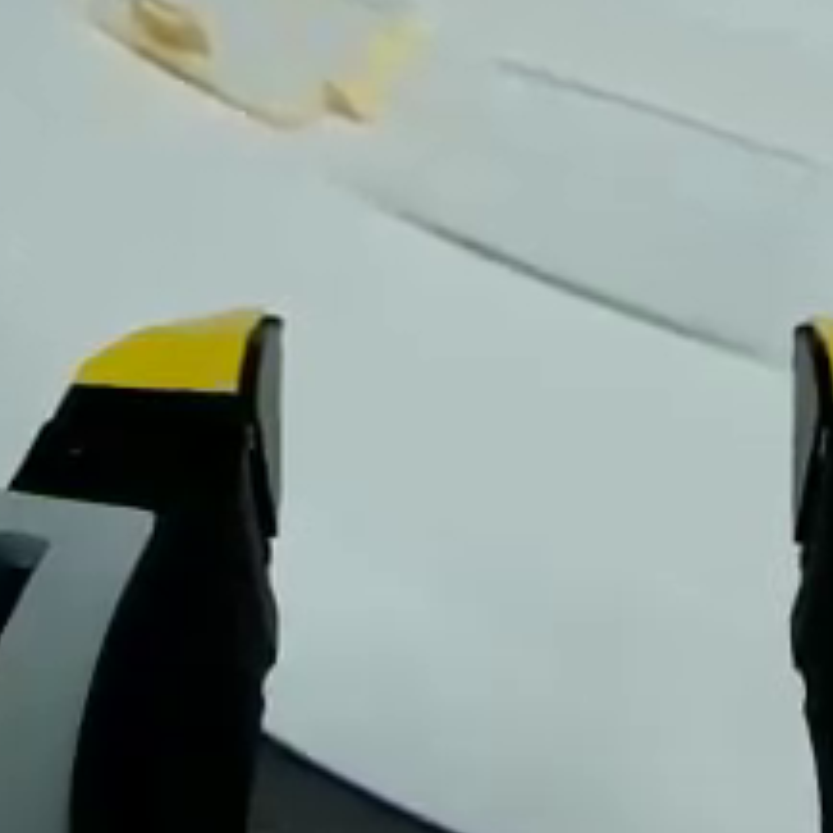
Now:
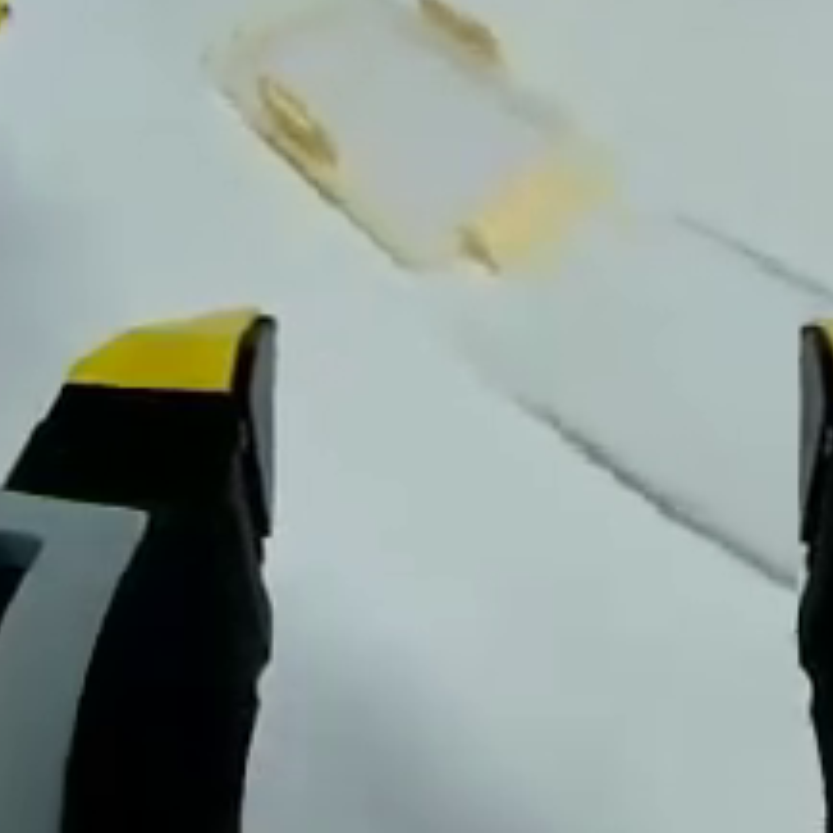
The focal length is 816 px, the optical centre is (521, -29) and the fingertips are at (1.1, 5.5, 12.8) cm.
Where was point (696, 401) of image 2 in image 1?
[569, 201]
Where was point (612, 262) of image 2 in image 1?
[464, 104]
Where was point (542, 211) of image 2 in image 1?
[396, 73]
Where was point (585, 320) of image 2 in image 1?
[448, 149]
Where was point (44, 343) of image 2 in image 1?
out of view
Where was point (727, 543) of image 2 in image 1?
[617, 305]
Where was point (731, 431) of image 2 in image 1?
[605, 221]
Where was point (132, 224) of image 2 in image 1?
[29, 138]
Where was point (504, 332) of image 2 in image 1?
[375, 164]
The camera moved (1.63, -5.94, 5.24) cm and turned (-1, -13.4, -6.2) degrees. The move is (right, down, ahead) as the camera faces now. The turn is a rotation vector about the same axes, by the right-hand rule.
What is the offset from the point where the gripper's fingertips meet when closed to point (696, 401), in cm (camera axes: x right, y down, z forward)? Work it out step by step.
In image 1: (569, 201)
Lens distortion: too large to triangulate
Estimated depth ≈ 24.8 cm
Right of the camera ≈ 6.0 cm
Down from the camera ≈ 14.8 cm
Offset = (right, down, depth) - fingertips = (6.0, 14.8, 24.8) - (1.1, 5.5, 12.8) = (4.9, 9.3, 12.0) cm
Between the fingers? no
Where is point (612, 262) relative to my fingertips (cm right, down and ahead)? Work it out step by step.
In image 1: (464, 104)
Lens distortion: too large to triangulate
Estimated depth ≈ 30.1 cm
Right of the camera ≈ 3.5 cm
Down from the camera ≈ 11.3 cm
Offset = (right, down, depth) - fingertips = (3.5, 11.3, 30.1) - (1.1, 5.5, 12.8) = (2.4, 5.8, 17.3) cm
Between the fingers? no
